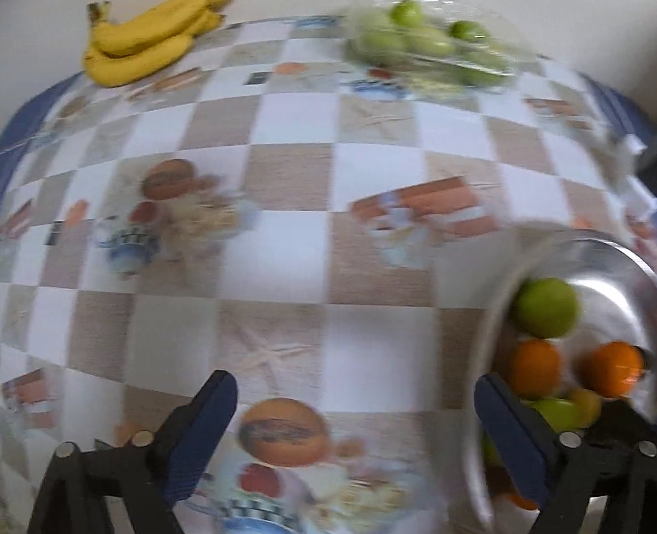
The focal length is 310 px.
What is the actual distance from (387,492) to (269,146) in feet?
0.801

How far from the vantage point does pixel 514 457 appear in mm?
68

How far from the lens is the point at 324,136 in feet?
0.739

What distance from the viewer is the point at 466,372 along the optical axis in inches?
6.39

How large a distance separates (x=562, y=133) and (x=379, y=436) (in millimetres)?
330

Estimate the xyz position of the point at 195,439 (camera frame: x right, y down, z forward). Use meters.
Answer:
(-0.037, 0.046, 0.071)

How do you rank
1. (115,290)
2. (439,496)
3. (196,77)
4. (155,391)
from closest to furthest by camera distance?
(439,496) → (155,391) → (115,290) → (196,77)

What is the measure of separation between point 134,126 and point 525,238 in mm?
359

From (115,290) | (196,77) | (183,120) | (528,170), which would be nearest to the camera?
(115,290)

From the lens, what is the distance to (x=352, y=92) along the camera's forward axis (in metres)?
0.245

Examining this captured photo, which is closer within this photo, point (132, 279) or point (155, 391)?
point (155, 391)

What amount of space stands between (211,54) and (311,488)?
42.0cm

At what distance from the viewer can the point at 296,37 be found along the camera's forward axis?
0.959 ft

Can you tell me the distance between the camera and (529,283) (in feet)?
0.509

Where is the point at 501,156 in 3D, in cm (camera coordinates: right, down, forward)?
(14.1, -9.4, 22.0)

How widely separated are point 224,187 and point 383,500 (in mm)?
226

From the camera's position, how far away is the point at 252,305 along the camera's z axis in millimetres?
181

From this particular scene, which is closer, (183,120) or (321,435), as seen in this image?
(321,435)

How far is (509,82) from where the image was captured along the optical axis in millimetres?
263

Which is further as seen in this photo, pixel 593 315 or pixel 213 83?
pixel 213 83

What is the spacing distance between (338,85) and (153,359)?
261mm

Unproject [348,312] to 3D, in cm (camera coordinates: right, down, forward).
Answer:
(1.2, 2.6, 17.8)

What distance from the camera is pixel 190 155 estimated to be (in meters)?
0.226
